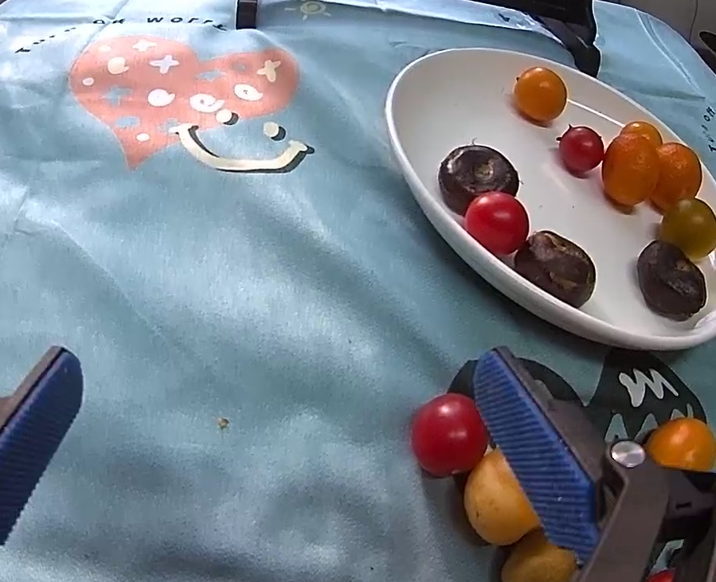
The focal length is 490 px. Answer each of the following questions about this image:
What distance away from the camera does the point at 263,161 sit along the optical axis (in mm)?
256

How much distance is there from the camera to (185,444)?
16.5 centimetres

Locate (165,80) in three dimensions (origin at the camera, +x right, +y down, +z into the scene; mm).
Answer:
(-123, -135, 278)

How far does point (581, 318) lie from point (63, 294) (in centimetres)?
21.7

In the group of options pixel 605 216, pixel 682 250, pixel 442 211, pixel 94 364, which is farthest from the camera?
pixel 605 216

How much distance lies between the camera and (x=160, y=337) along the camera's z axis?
0.18 m

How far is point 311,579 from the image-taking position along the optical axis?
5.79 inches

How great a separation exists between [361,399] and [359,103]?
20.1cm

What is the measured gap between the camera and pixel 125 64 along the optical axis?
274mm

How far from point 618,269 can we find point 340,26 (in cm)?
28.9

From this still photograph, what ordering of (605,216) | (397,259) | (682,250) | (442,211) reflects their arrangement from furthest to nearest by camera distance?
(605,216) > (682,250) > (397,259) > (442,211)

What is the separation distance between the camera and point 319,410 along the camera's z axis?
0.18m

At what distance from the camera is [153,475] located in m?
0.15

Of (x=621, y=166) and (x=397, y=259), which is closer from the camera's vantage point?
(x=397, y=259)

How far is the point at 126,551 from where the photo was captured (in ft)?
0.45

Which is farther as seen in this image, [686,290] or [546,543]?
[686,290]

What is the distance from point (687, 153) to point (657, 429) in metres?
0.19

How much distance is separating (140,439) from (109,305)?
61 millimetres

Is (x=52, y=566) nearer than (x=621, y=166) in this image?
Yes

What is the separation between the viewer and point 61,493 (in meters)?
0.14

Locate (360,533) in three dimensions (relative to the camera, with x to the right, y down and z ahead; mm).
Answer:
(4, 87, 161)

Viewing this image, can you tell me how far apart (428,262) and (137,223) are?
141mm

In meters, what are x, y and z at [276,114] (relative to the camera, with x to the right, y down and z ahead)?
(-0.049, -0.109, 0.286)
